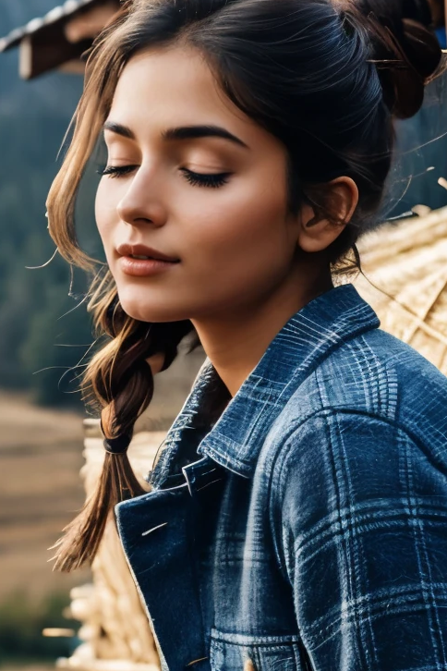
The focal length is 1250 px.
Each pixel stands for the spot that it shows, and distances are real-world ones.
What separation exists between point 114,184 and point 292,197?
179mm

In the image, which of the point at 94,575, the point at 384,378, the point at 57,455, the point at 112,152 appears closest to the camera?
the point at 384,378

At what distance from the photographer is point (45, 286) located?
10704 mm

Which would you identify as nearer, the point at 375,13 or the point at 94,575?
the point at 375,13

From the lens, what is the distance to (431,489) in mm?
987

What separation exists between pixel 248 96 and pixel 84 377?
423 mm

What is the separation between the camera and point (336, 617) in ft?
3.19

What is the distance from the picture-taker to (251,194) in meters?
1.19

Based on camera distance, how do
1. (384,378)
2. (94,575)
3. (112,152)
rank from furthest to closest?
(94,575) → (112,152) → (384,378)

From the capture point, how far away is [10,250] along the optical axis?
1078 cm

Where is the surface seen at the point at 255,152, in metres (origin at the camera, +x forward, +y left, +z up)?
(1.20, -0.03, 0.17)

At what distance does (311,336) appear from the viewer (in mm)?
1160

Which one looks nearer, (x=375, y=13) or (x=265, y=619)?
(x=265, y=619)

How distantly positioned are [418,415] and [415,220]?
1403 mm

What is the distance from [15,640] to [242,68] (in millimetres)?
10296

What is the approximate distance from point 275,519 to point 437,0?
12.2ft

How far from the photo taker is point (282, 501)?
1.05 m

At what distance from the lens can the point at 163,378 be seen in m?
3.51

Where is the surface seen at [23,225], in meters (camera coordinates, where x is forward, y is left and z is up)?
(10.97, 1.73, 0.94)

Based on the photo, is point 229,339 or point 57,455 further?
point 57,455

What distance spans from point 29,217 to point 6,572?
3106 mm

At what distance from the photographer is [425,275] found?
221cm

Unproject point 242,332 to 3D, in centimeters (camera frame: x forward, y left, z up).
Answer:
(126, -2, 0)
